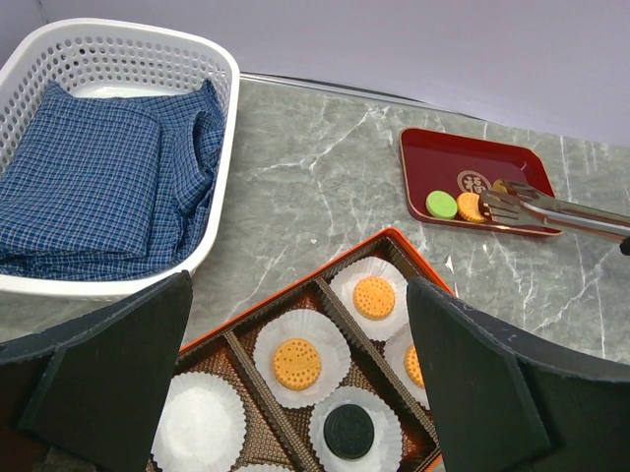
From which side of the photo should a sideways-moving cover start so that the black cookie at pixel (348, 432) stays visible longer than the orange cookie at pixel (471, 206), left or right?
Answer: right
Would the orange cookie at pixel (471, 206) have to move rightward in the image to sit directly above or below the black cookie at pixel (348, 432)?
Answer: no
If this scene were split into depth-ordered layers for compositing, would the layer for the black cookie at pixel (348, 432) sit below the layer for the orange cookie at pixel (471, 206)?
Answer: no
